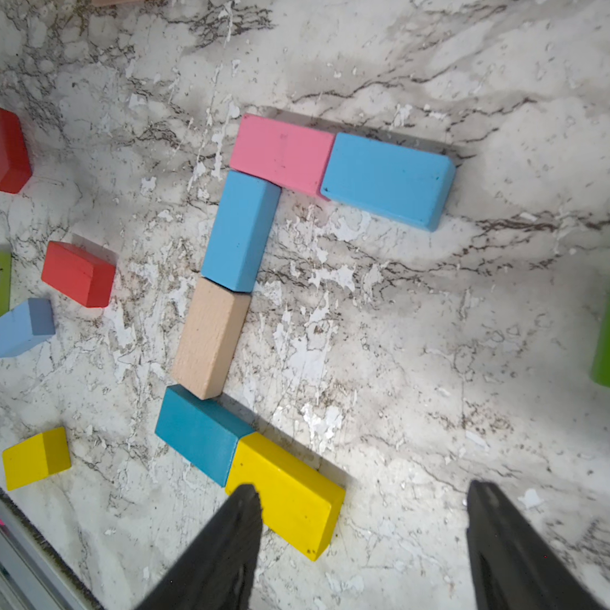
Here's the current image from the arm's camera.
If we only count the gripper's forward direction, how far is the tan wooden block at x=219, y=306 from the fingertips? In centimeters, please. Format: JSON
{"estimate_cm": 11.7}
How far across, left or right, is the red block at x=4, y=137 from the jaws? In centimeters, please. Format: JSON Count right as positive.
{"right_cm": -29.4}
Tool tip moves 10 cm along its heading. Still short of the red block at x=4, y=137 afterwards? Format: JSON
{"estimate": true}
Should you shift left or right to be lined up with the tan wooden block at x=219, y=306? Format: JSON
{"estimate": "left"}
